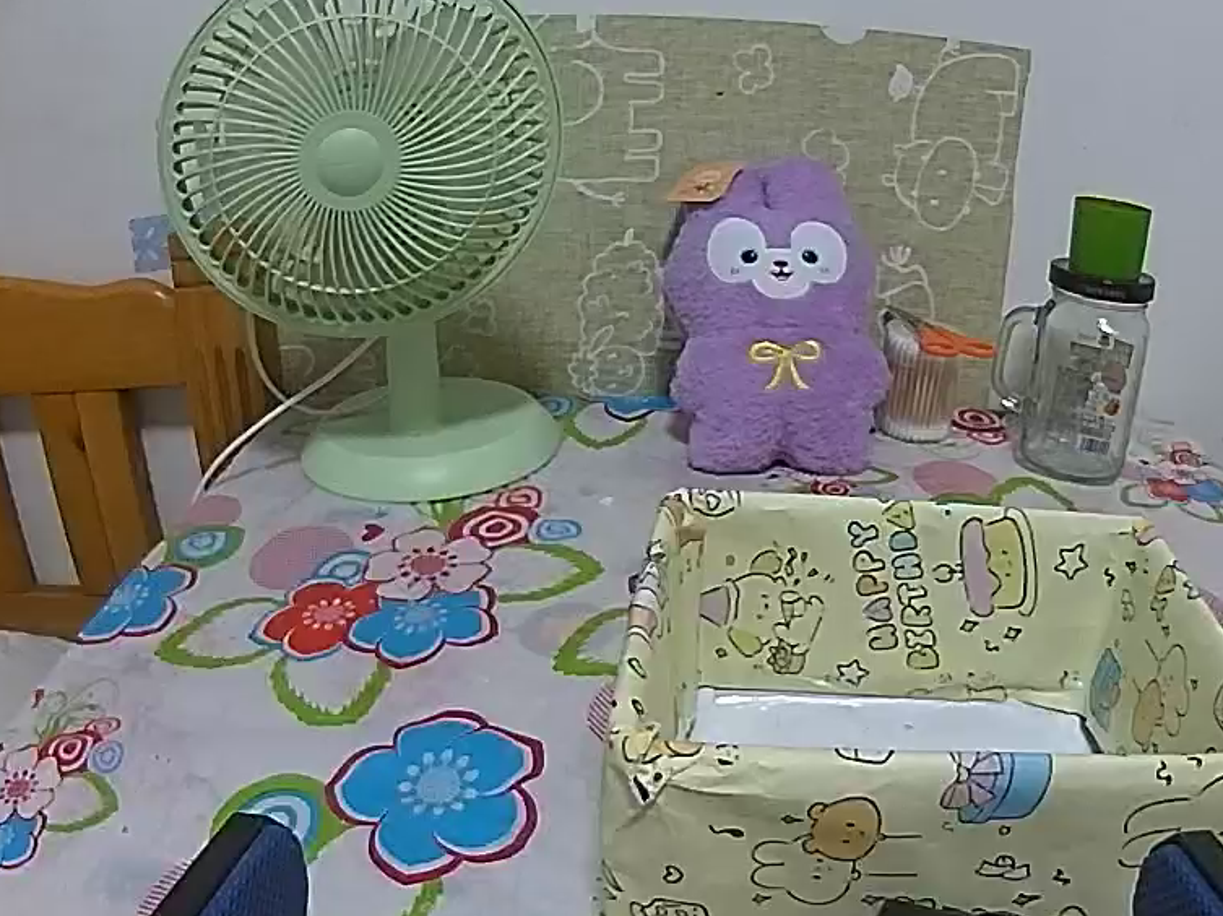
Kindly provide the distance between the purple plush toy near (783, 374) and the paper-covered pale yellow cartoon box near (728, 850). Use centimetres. roughly 40.4 centimetres
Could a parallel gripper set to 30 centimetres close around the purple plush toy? yes
